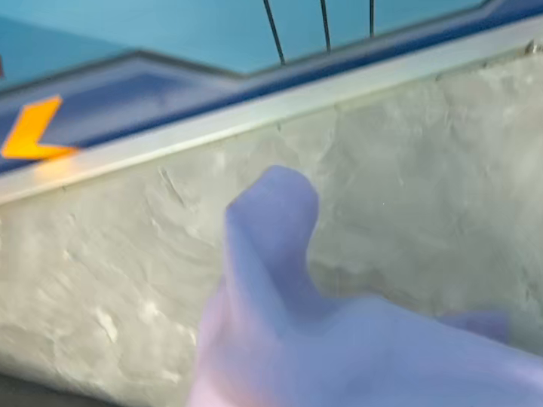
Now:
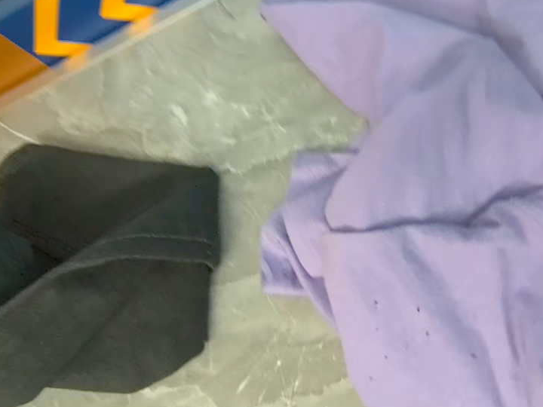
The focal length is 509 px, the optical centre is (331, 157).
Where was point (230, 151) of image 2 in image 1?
[172, 390]
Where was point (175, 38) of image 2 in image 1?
[104, 213]
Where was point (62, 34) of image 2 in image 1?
out of view
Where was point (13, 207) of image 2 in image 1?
out of view
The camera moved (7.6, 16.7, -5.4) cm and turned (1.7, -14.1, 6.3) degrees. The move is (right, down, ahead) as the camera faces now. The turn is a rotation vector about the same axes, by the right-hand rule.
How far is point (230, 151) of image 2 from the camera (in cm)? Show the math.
In image 1: (172, 390)
Lens distortion: small, but non-square pixels can throw off triangulation
Depth by eye ~ 40.4 cm
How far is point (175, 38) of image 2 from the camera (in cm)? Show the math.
In image 1: (104, 213)
Lens distortion: small, but non-square pixels can throw off triangulation
Depth by eye ~ 46.7 cm
